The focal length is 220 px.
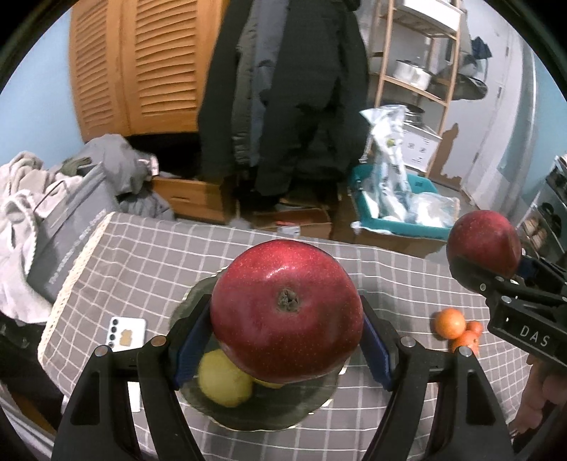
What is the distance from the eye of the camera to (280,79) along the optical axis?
1.300ft

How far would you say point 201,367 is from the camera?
0.214 metres

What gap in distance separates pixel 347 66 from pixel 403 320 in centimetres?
59.0

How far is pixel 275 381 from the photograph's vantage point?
2.97 inches

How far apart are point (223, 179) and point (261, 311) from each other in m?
0.761

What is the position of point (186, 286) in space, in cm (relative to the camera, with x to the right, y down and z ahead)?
(-16.6, 8.2, 34.5)

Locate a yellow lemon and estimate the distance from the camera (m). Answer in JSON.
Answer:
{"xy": [223, 379], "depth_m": 0.207}

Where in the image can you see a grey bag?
(67,226)

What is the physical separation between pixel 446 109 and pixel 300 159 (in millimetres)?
618

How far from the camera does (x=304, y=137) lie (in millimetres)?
543

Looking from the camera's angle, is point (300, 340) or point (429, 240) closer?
point (300, 340)

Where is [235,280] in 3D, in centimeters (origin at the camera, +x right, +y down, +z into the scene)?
(-1.9, 1.6, 8.3)

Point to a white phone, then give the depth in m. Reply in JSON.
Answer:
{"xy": [125, 331], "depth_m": 0.260}

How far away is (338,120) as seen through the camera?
0.518m

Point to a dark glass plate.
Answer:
[304, 404]

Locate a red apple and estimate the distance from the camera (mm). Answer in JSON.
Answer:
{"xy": [287, 311], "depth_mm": 73}

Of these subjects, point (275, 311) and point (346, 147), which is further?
point (346, 147)

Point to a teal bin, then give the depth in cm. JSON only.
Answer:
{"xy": [396, 226], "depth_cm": 52.6}

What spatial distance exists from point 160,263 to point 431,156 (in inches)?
36.69

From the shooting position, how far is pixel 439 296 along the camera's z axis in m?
0.356

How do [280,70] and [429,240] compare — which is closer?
[280,70]

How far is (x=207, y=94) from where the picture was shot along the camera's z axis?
0.462m

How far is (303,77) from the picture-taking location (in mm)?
394
